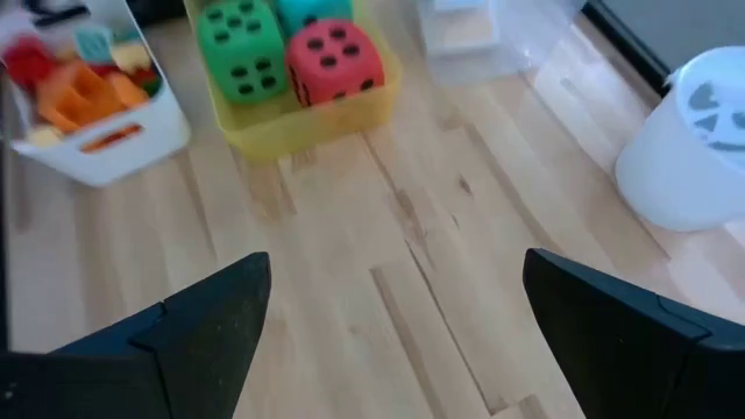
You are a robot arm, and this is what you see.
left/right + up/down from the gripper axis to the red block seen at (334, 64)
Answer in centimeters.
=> Left: 4.6 centimeters, up: 5.7 centimeters
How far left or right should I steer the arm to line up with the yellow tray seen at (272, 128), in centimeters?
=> Left: 10.7 centimeters
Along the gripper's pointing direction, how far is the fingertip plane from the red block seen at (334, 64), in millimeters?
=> 300 millimeters
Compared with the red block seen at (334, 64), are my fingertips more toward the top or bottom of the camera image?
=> Bottom
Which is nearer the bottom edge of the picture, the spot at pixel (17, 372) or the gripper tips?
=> The spot at pixel (17, 372)
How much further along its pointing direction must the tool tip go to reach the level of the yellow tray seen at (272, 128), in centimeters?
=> 28.3 centimeters
